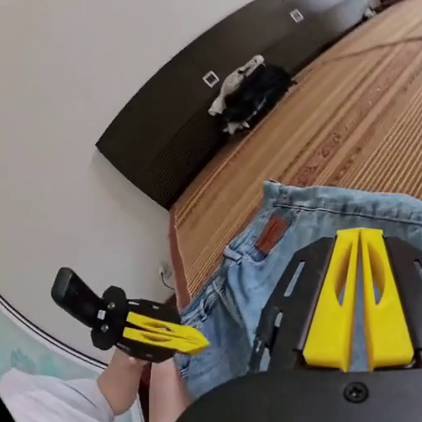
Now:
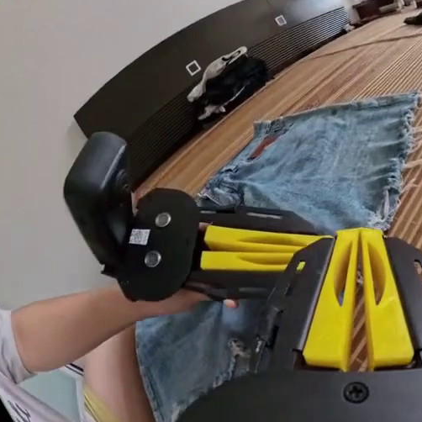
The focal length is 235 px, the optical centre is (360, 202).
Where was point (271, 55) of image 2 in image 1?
[291, 54]
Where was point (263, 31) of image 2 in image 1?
[280, 27]
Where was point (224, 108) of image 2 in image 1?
[247, 123]
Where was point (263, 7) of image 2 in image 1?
[276, 3]
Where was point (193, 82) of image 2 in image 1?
[213, 94]
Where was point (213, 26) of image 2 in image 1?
[226, 32]
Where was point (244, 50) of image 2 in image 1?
[260, 58]
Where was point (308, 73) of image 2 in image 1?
[332, 82]
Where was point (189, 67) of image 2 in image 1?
[206, 78]
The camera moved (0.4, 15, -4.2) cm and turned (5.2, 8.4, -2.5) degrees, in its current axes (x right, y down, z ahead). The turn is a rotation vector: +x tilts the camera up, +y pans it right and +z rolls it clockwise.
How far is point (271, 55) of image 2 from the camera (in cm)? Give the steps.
Match in image 1: (291, 54)
Lens distortion: too large to triangulate
Estimated depth: about 150.6 cm
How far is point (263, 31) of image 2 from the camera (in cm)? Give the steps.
Match in image 1: (280, 27)
Lens distortion: too large to triangulate
Estimated depth: about 141.1 cm
